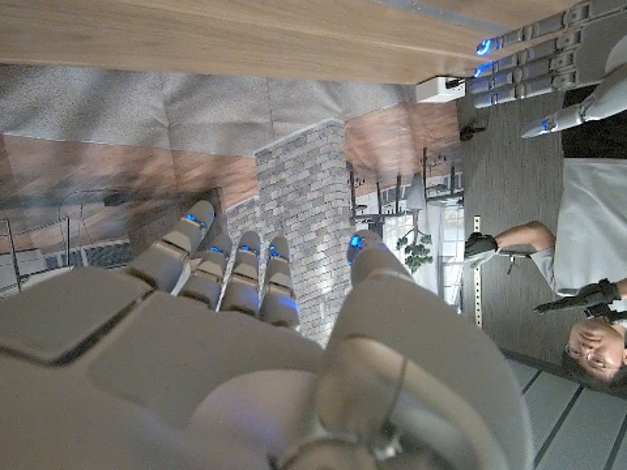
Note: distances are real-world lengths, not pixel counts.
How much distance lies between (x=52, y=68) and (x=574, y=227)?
5.119ft

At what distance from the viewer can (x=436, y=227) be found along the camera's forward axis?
1074mm

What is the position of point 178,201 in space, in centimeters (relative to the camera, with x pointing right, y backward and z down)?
(-25.1, -52.2, -5.7)

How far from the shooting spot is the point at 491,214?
1.957 m

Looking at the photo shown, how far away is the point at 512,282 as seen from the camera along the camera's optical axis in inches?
77.76

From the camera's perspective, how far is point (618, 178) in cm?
101.7

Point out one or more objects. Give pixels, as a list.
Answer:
- person [614,294]

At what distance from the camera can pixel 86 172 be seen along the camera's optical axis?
43.2 centimetres

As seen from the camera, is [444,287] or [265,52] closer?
[265,52]

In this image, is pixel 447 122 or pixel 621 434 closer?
pixel 447 122

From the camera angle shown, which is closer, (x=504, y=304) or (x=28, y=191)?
(x=28, y=191)

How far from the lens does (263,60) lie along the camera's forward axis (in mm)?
509

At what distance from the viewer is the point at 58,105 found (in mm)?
404

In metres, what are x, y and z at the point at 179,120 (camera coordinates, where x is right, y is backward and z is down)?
(-0.245, -0.516, -0.192)

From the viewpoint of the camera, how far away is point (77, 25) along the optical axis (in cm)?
32.5

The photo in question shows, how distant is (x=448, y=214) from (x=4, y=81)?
1182mm

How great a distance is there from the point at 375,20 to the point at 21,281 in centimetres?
62.6

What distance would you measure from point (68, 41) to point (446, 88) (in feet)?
2.751
